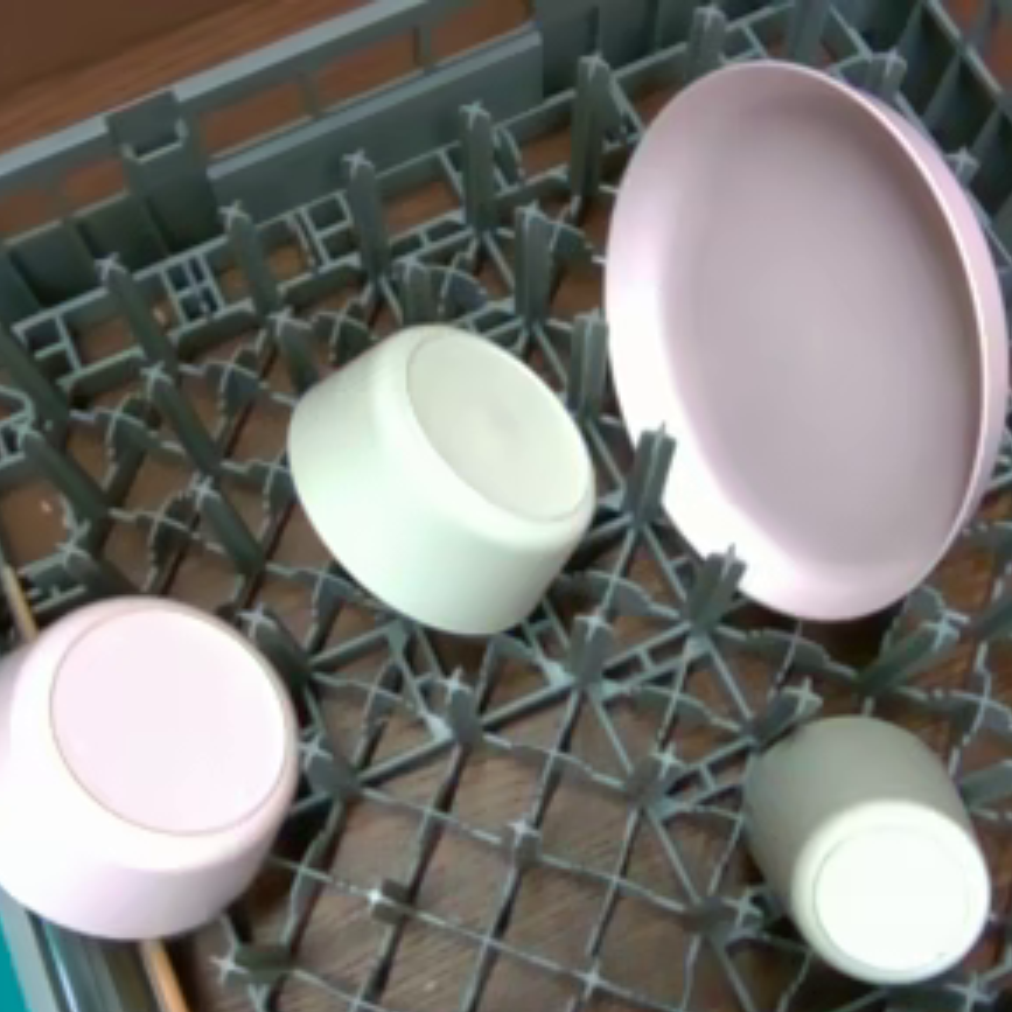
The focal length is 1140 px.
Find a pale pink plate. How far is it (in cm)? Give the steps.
Pixel: (803, 299)
Endpoints: (807, 68), (807, 618)
Apparent size = 618 - 68 = 550 px
True size ≈ 17.7 cm
Distance from the camera = focal length * true size / apparent size = 1140 * 17.7 / 550 = 36.7 cm
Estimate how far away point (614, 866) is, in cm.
44.7
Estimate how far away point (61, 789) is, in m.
0.346
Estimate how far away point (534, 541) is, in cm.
39.2
